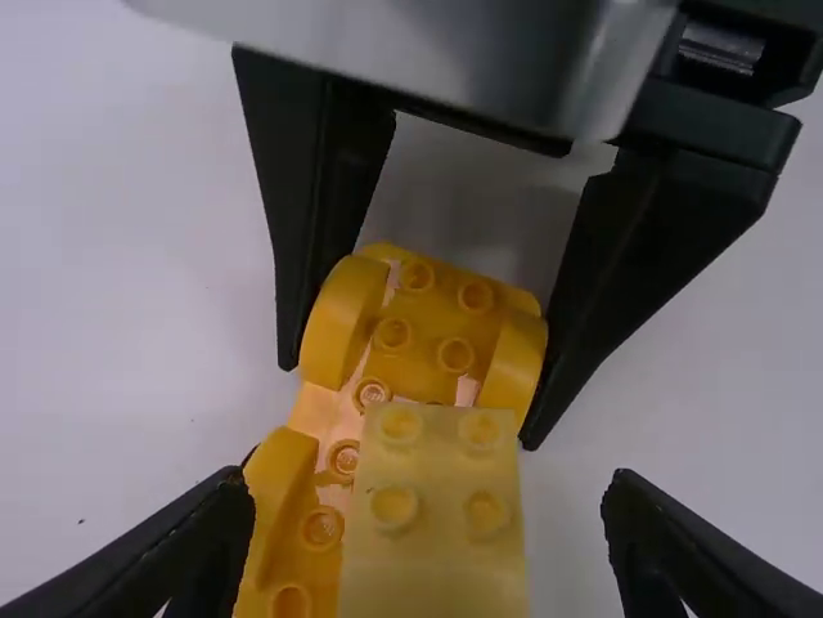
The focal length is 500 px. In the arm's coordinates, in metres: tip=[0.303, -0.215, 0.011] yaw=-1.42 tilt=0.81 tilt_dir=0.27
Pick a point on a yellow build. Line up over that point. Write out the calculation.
Yellow build: at (430, 336)
Going straight down, the gripper lands at: (425, 496)
Gap right in the picture: about -0.001 m
Gap up in the picture: about 0.038 m
Picture right, in the arm's axes = (cos(yaw), sin(yaw)) = (cos(-1.42), sin(-1.42)) = (0.150, -0.989)
Picture up, in the arm's axes = (-sin(yaw), cos(yaw)) = (0.989, 0.150)
Move = gap right * picture right + gap up * picture up = -0.001 * (0.150, -0.989) + 0.038 * (0.989, 0.150) = (0.037, 0.007) m
New position = tip + move = (0.303, -0.215) + (0.037, 0.007) = (0.340, -0.208) m
Distance to move = sqrt(0.037^2 + 0.007^2) = 0.038 m
Lined up to begin with (within 0.02 m)? 0.038 >= 0.02, so no
